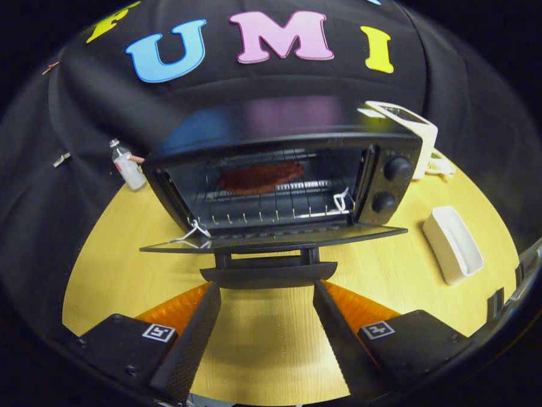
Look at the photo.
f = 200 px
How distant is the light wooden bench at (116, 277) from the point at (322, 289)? 400 mm
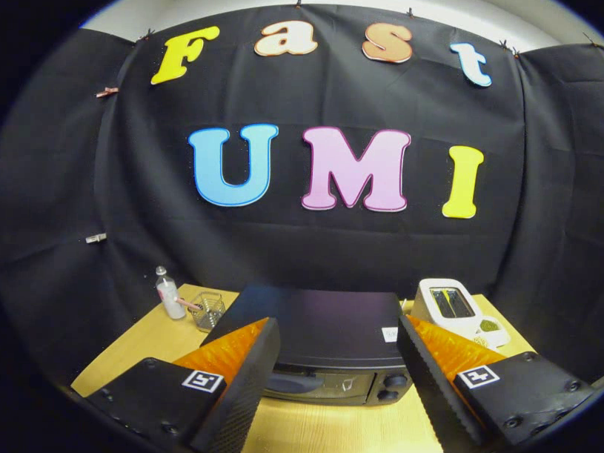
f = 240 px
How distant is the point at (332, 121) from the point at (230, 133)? 352 mm
